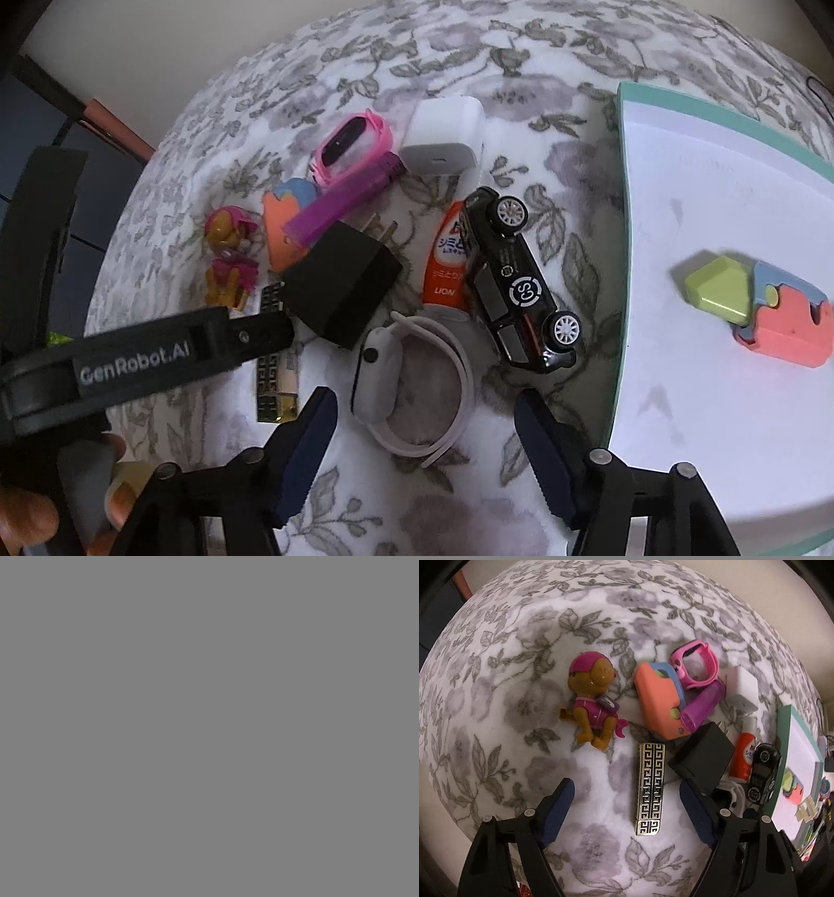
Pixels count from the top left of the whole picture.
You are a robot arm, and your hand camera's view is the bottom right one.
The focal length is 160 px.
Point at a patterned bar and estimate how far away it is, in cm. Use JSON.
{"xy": [649, 785], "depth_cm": 12.2}
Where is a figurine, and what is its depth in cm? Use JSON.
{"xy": [592, 705], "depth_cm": 11.6}
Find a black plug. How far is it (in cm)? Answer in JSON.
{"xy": [701, 757], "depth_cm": 11.5}
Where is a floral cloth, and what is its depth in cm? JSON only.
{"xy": [497, 690], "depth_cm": 13.0}
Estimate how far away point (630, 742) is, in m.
0.139
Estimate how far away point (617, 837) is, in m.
0.128
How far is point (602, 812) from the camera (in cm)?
13.0
